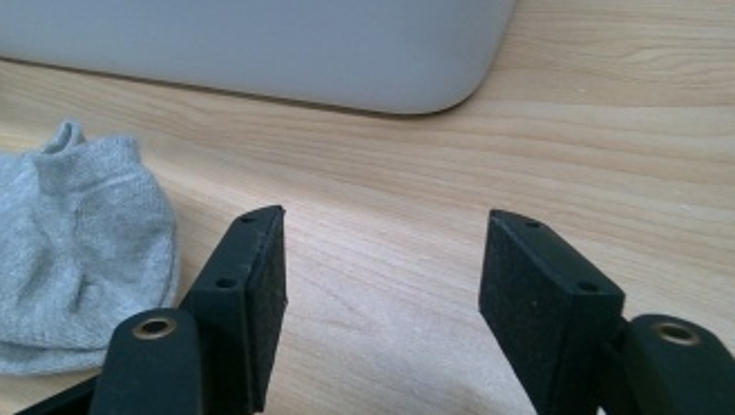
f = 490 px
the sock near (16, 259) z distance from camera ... 15 centimeters
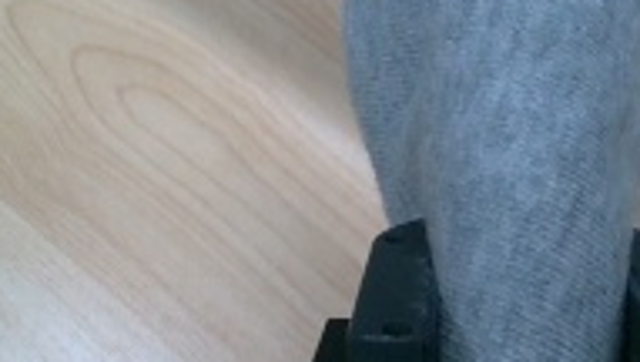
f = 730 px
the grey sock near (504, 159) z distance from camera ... 8 centimeters
